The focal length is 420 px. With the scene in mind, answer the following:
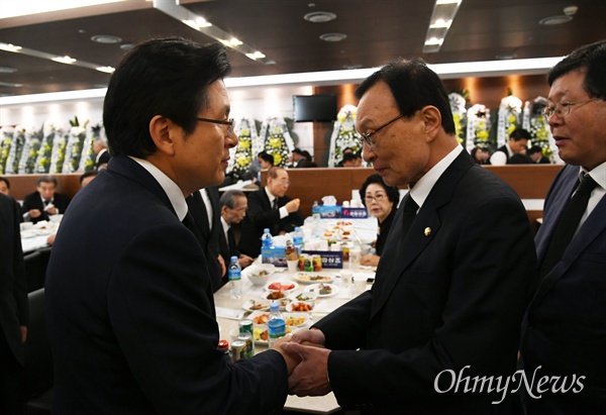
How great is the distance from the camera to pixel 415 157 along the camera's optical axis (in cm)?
129

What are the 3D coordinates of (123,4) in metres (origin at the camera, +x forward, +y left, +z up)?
(4.68, 1.98, 2.24)

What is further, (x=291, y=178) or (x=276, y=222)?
(x=291, y=178)

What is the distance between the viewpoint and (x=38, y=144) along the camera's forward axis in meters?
14.1

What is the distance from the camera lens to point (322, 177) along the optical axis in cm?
643

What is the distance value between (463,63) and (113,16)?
8.49 m

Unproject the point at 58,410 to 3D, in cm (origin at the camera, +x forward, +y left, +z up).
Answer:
(102, 59, -49)

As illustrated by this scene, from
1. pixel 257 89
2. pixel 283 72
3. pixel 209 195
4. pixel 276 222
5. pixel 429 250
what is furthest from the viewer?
pixel 257 89

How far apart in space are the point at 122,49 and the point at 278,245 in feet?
16.3

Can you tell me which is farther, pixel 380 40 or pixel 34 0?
pixel 380 40

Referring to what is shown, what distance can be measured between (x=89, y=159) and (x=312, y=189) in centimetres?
923

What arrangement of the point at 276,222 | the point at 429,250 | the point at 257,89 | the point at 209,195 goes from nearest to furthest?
1. the point at 429,250
2. the point at 209,195
3. the point at 276,222
4. the point at 257,89

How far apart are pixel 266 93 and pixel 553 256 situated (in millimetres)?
11713

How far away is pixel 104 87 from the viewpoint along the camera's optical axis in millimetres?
11672

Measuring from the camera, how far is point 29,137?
46.7 ft

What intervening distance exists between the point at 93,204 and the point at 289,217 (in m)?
4.39

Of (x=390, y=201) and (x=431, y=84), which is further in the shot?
(x=390, y=201)

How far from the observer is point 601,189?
1591mm

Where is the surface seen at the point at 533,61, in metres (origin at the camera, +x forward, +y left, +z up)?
(10.68, -5.82, 3.69)

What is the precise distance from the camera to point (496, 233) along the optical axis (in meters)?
1.07

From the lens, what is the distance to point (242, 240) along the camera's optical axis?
4.79 meters

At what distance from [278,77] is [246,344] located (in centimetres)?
1103

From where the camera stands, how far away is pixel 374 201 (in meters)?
3.72
